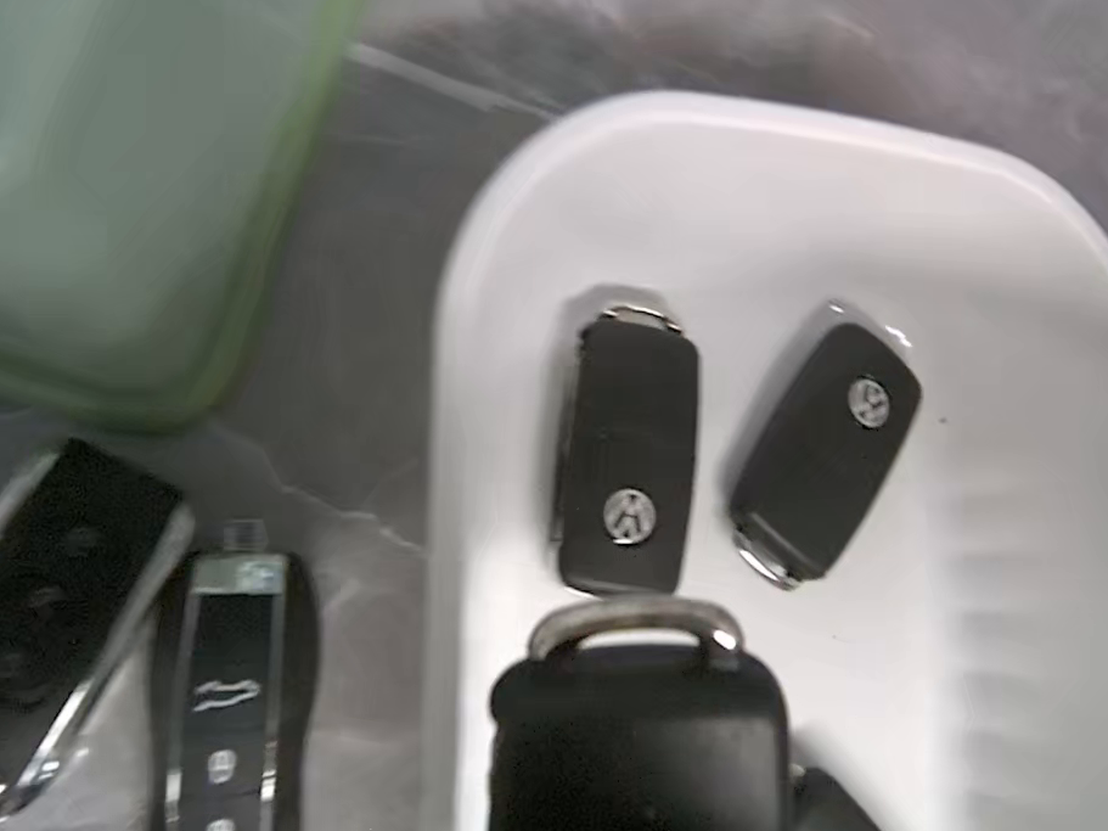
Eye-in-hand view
**Report the longest visible dimension of the black car key located at 832,437.
1) 14.0 cm
2) 6.7 cm**
2) 6.7 cm

**will need to grip the black car key located at 832,437, how wide is it
1) 3.4 cm
2) 2.2 cm**
1) 3.4 cm

